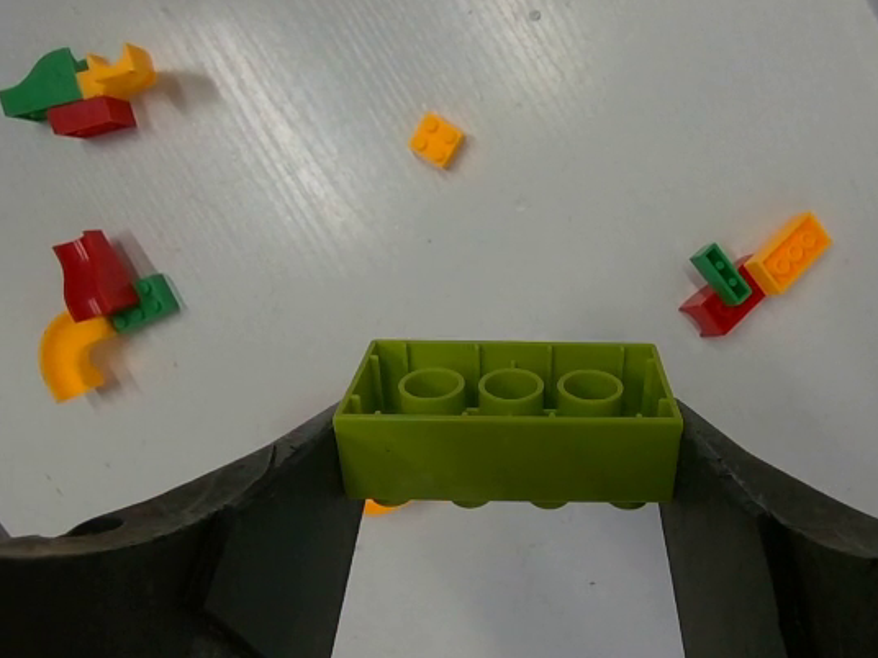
- If the robot visits the lime green brick at pixel (x=421, y=432) first and then the red lego at pixel (x=99, y=280), which way does it travel between them, right or left?
= left
- If the dark green lego at pixel (x=710, y=261) were in the middle of the frame, which direction, left or right, would the camera turn to put the red lego at pixel (x=99, y=280) there instead?
= left
- Making a two-panel strip of the dark green lego at pixel (x=710, y=261) and the lime green brick at pixel (x=421, y=432) arranged as they are in the photo, which panel goes on the left, the lime green brick at pixel (x=421, y=432) or the dark green lego at pixel (x=710, y=261)?
= the lime green brick
- A robot ignoring depth compares the image sizes of the lime green brick at pixel (x=421, y=432) and the dark green lego at pixel (x=710, y=261). Would it underestimate or overestimate the true size of the dark green lego at pixel (x=710, y=261) relative to the lime green brick at pixel (x=421, y=432)?
= underestimate
- If the items were listed from top to bottom as they appear in the image, would the lime green brick at pixel (x=421, y=432) come after the red lego at pixel (x=99, y=280)?
= yes
